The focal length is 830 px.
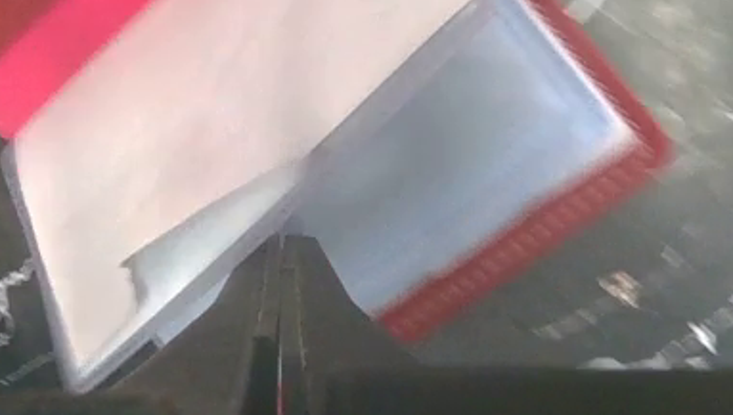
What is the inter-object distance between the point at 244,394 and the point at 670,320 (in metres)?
0.117

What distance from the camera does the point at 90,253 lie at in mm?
133

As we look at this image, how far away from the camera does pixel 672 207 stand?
164 millimetres

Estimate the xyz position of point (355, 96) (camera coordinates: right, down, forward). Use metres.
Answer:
(-0.002, -0.015, 0.109)

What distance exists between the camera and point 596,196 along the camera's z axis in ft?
0.537

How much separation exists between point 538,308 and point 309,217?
0.050m

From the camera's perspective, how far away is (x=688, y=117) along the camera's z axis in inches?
6.21

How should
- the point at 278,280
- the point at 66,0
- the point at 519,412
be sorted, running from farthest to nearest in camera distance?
1. the point at 66,0
2. the point at 278,280
3. the point at 519,412

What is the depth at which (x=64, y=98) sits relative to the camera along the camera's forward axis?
16.0 cm

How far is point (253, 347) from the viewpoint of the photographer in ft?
0.304

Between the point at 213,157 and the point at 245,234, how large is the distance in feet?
0.041

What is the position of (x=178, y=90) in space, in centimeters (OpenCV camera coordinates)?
(-3.1, -1.9, 13.4)

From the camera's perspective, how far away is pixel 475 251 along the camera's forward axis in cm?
17.1

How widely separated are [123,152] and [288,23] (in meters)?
0.038

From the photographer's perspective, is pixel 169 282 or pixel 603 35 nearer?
pixel 169 282

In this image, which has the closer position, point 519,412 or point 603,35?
point 519,412

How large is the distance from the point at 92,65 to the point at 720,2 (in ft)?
0.383

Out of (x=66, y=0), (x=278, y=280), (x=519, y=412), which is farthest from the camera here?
(x=66, y=0)

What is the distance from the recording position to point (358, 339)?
0.095 metres

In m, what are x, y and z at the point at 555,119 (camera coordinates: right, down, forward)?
(0.035, -0.017, 0.158)

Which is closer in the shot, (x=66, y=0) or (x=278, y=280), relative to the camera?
(x=278, y=280)

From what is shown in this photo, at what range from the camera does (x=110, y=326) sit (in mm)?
126

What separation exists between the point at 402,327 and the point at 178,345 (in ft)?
0.294
